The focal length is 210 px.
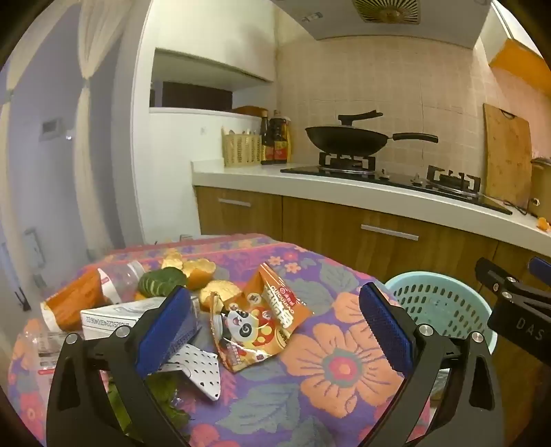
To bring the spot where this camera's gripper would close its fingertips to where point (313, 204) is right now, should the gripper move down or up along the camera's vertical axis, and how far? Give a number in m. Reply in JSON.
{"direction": "up", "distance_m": 0.094}

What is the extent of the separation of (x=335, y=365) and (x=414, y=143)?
98.9 cm

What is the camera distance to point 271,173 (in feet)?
2.105

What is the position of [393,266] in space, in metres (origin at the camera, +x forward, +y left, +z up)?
(0.462, -0.291, -0.095)

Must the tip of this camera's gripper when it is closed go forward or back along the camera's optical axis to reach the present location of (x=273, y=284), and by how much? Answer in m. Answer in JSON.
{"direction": "forward", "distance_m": 0.077}

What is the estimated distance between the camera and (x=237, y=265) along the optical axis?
33.7 centimetres

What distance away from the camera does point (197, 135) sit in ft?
2.395

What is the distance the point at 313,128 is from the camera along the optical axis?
64.9 centimetres

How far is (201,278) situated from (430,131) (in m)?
1.046

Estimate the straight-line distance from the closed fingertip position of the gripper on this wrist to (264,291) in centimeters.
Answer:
8.1

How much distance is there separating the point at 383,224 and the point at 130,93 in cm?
83.4

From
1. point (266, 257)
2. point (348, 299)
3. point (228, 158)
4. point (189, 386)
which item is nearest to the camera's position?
point (189, 386)

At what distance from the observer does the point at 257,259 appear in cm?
35.8

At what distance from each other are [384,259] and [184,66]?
3.461ft

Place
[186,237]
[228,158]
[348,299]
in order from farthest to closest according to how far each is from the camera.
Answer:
[228,158] > [186,237] > [348,299]

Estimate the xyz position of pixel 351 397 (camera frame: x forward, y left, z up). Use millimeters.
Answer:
(129, -64, -144)

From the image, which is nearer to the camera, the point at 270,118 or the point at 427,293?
the point at 427,293

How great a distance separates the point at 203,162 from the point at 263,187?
0.342m

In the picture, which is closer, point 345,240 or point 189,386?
point 189,386

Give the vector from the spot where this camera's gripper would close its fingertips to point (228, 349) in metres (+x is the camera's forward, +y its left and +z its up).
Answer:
(0.036, 0.043, -0.076)

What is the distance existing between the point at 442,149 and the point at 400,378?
98.9 cm

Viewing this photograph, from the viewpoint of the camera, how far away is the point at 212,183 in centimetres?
71.0

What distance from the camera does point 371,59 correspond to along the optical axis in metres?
0.719

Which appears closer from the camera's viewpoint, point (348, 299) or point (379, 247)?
point (348, 299)

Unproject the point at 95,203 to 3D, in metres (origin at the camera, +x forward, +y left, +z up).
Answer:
(0.672, 0.792, 0.108)

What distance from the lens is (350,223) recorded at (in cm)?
49.6

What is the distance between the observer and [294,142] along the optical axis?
3.631ft
